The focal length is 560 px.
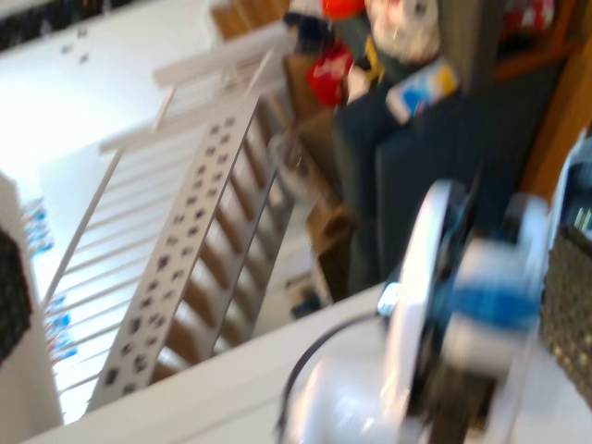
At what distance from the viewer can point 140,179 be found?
2.937 m

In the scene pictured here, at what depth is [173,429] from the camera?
121.4cm

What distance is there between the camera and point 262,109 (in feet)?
10.051

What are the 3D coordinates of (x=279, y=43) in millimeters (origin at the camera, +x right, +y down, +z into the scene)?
(-120, -926, 2957)

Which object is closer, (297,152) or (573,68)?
(573,68)

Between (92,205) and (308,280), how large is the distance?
48.85 inches

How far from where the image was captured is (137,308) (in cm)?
241.5

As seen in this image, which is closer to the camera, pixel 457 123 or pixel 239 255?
pixel 457 123

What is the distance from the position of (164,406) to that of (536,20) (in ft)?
4.762

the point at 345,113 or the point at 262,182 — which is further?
the point at 262,182

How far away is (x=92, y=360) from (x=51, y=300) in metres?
0.411

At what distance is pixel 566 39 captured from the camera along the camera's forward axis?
5.297 feet

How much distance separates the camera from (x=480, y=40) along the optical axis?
147.0 centimetres

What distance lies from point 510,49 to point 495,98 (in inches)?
6.57

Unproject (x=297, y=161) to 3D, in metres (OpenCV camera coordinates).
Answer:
(-0.025, -0.272, 2.607)

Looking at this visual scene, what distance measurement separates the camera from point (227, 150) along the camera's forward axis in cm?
292.0

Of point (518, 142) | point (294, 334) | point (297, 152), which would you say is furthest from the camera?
point (297, 152)

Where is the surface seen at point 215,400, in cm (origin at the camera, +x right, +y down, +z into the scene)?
(-18.9, 39.3, 123.5)

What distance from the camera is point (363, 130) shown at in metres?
1.645

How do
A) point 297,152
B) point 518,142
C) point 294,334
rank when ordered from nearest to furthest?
point 294,334 → point 518,142 → point 297,152

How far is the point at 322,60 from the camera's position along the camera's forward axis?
7.947 ft

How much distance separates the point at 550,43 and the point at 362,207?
0.734 meters

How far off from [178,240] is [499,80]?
1582 mm
